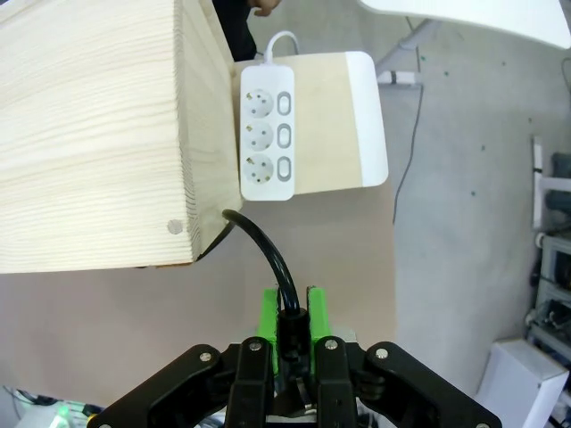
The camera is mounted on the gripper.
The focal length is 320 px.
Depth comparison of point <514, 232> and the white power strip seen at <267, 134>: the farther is point <514, 232>.
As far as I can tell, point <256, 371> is 9.2 centimeters from the camera.
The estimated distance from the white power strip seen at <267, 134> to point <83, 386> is 64.6 centimeters.
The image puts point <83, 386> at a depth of 54.1 centimeters.
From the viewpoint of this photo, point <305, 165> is 43.8 centimeters away.
